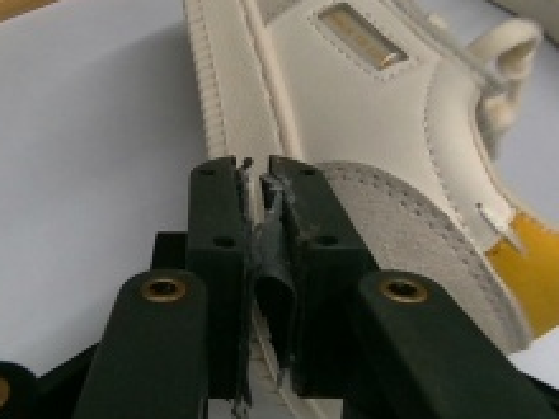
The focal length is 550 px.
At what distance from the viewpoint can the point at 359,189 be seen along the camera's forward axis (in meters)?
0.104

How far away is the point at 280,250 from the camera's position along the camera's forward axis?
8.9 cm

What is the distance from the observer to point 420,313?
2.72 inches

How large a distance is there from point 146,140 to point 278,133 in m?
0.094

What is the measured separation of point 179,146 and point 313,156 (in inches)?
3.74

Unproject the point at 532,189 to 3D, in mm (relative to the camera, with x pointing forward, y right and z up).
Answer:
(217, 92, 8)

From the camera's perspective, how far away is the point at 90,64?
0.691 feet

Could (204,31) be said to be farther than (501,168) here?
No

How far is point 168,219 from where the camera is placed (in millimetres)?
179

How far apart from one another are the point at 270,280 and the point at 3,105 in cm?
15.4

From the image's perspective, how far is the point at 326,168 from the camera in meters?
0.108

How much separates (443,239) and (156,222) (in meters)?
0.102

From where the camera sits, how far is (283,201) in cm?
9.4

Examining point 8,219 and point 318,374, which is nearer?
point 318,374

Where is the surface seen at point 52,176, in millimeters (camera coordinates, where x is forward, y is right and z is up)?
(178, -77, 11)

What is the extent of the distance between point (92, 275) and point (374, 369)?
0.117 metres

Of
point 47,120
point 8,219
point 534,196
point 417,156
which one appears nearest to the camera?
point 417,156

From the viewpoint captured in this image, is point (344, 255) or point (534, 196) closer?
point (344, 255)

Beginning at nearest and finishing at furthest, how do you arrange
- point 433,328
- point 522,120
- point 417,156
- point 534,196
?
point 433,328, point 417,156, point 534,196, point 522,120

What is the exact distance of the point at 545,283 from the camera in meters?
0.138

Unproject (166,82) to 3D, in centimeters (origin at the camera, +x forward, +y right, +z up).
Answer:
(21.3, -4.5, 5.0)

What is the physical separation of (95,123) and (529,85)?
0.608 feet

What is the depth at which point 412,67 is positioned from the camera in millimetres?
143
